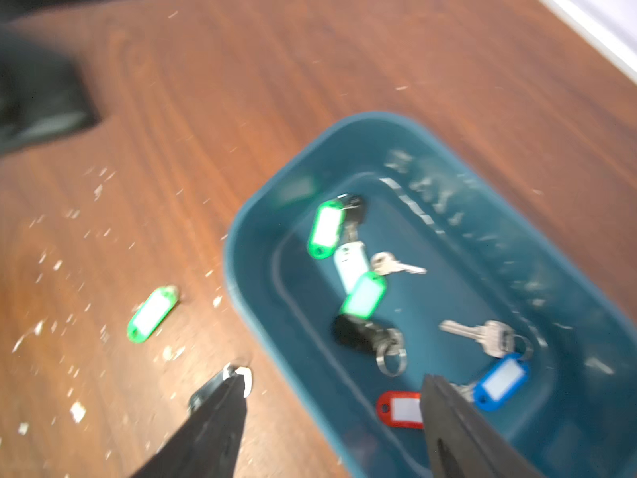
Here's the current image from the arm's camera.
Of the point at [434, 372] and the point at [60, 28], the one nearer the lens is the point at [434, 372].
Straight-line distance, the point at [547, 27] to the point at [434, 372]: 35.0 centimetres.
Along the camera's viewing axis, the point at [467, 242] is 21.2 centimetres out.
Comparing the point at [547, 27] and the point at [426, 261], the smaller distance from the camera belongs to the point at [426, 261].
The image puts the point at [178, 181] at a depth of 26.8 centimetres.
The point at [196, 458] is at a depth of 6.9 centimetres.
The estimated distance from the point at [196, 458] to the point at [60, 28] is 47.8 centimetres.
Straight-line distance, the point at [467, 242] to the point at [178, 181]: 27.0 centimetres.
